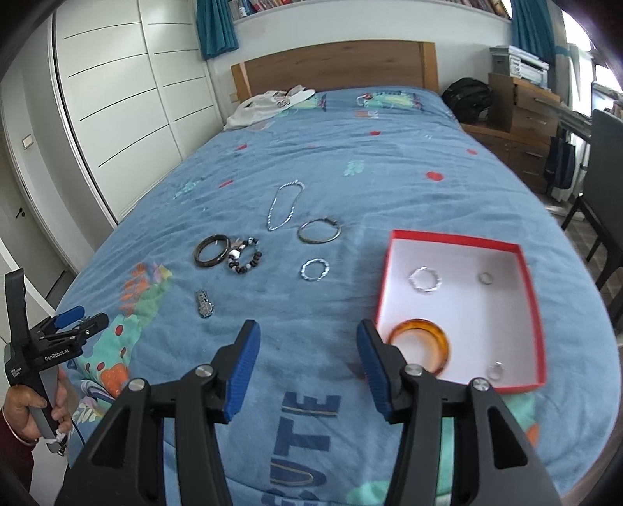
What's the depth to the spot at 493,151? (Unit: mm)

1121 mm.

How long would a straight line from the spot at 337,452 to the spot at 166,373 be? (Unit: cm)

24.0 cm.

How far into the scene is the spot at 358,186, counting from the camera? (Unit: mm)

487 mm.

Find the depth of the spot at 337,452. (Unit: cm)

17.4 cm.

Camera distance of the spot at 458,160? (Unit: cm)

54.2 cm.

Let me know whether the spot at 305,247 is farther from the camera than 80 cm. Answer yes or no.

No.

